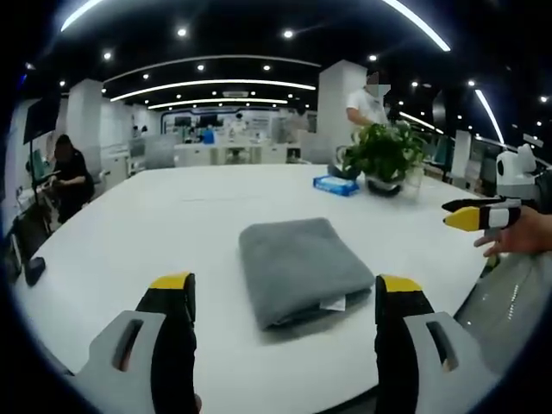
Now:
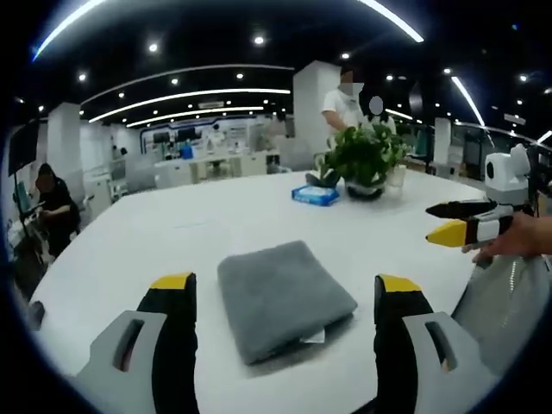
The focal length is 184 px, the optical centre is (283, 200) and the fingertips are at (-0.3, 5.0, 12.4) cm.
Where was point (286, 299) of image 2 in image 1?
[308, 267]
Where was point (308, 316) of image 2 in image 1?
[328, 285]
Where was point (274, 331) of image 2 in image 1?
[293, 297]
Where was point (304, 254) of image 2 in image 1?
[326, 229]
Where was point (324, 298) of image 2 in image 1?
[345, 270]
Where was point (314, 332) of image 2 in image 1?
[334, 300]
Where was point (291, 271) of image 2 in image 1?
[313, 242]
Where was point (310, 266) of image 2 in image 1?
[332, 240]
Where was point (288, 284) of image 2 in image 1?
[310, 254]
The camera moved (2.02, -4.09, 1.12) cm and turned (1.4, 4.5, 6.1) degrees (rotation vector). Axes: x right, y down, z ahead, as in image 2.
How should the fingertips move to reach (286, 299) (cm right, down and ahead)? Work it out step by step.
Match in image 1: (308, 267)
Lens distortion: too large to triangulate
Estimated depth ≈ 22.2 cm
Right of the camera ≈ 0.5 cm
Down from the camera ≈ 13.4 cm
From the fingertips = (right, down, depth) - fingertips = (0.5, 13.4, 22.2) - (-0.3, 5.0, 12.4) = (0.8, 8.4, 9.8) cm
Between the fingers? no
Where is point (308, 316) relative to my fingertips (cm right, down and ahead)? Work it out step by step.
Match in image 1: (328, 285)
Lens distortion: too large to triangulate
Estimated depth ≈ 19.5 cm
Right of the camera ≈ 3.1 cm
Down from the camera ≈ 14.4 cm
From the fingertips = (right, down, depth) - fingertips = (3.1, 14.4, 19.5) - (-0.3, 5.0, 12.4) = (3.4, 9.4, 7.1) cm
Between the fingers? no
